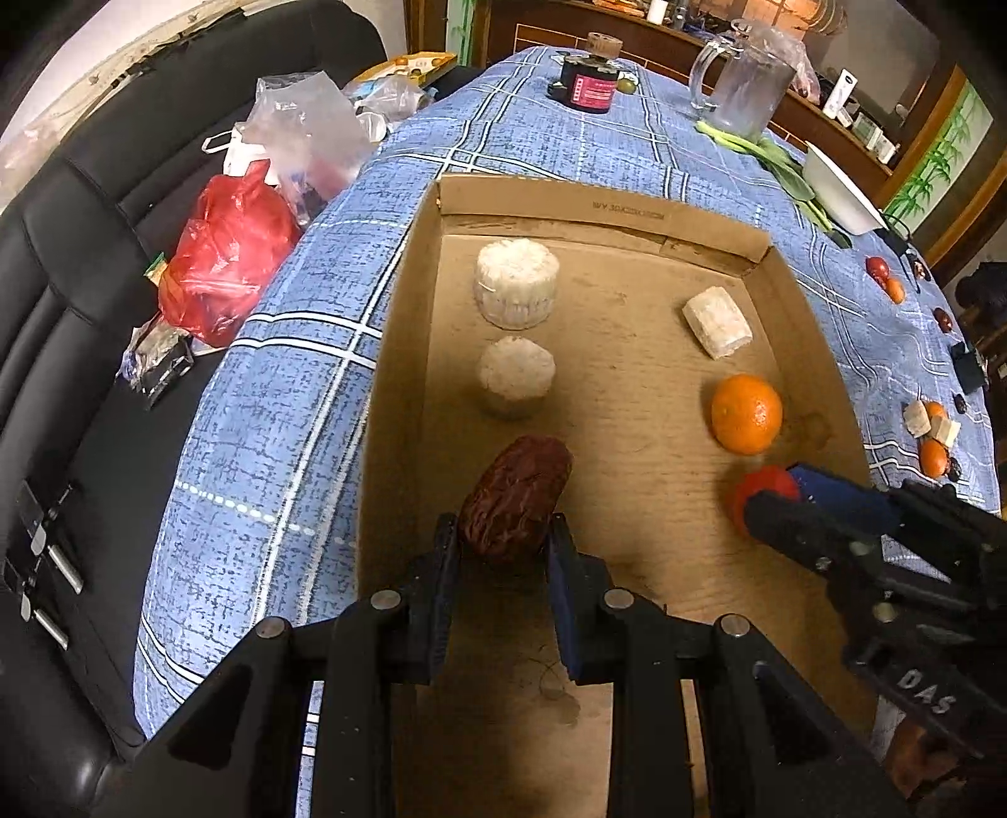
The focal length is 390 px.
To get the tomato seen at 771,478 to the cardboard box seen at 508,737, which way does it have to go in the frame: down or up?
(A) up
(B) down
B

relative to the tomato seen at 771,478, is the dark brown fruit seen at 505,515 left or right in the picture?
(A) left
(B) right
A

From the camera's view, to reach the cardboard box seen at 508,737, which way must the tomato seen at 771,478 travel horizontally?
(A) left
(B) right
A

Is the dark brown fruit seen at 505,515 too wide relative to a 60 mm gripper opening?
(A) No
(B) Yes
A

Judging by the image, which way, down or up, should the cardboard box seen at 508,737 go to reach the dark brown fruit seen at 505,515?
(A) down
(B) up
B

